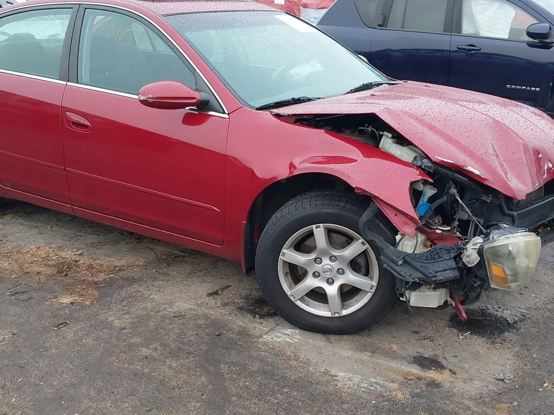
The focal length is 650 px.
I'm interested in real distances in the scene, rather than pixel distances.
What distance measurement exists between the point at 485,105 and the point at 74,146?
8.39ft

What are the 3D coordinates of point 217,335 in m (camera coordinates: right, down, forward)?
(-0.32, 0.68, 3.47)

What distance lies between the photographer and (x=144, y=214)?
398 centimetres

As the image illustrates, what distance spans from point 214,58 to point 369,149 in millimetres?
1154

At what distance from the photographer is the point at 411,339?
347cm

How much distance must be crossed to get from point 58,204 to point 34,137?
0.49m

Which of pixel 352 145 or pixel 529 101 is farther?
pixel 529 101

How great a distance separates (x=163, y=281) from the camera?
4105 millimetres

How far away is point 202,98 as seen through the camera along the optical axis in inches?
141

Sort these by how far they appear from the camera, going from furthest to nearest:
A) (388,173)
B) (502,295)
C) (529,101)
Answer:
(529,101)
(502,295)
(388,173)

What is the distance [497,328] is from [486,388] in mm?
617

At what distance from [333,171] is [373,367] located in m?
0.99

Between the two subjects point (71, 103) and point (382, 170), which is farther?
point (71, 103)

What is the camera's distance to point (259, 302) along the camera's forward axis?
152 inches

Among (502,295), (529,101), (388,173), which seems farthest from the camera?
(529,101)

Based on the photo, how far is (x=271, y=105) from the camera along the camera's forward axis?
142 inches

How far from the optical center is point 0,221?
510 centimetres

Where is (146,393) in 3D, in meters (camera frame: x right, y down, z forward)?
(-0.60, 0.85, 2.97)

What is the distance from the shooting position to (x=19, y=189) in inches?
183

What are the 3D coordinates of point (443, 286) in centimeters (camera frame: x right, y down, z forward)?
(82, 39, 319)

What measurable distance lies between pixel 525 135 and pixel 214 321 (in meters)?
1.98

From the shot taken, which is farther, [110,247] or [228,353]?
[110,247]

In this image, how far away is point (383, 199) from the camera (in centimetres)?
305
